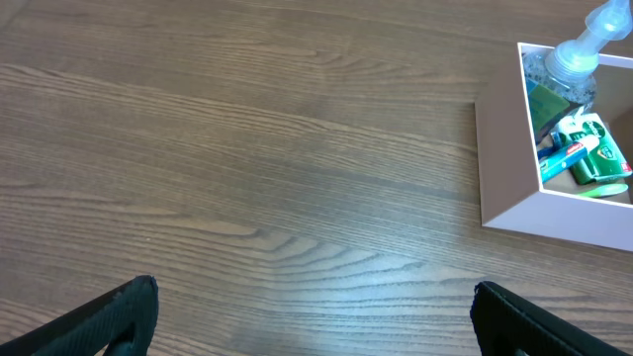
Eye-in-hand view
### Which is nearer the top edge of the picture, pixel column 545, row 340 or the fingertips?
the fingertips

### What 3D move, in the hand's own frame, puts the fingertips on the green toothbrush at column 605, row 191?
right by 341 mm, down by 106 mm, forward by 261 mm

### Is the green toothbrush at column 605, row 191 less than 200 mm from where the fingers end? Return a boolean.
false

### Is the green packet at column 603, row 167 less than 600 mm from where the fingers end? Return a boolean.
true

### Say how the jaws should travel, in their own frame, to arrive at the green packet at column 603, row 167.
right by 338 mm, down by 81 mm, forward by 273 mm

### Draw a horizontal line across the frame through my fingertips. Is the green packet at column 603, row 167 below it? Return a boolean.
false

